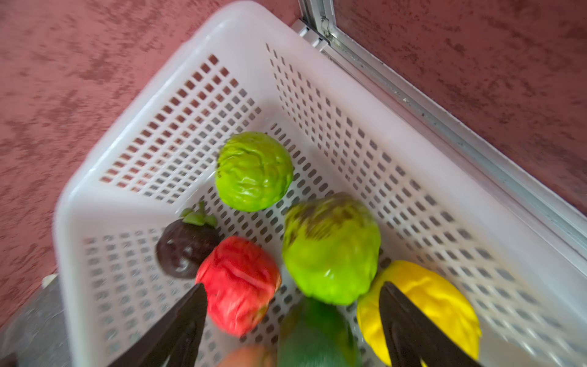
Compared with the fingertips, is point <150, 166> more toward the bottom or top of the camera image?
top
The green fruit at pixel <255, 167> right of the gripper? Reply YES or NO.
NO
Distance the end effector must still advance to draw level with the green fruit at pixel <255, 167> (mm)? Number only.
101
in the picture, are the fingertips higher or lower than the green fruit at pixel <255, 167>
lower
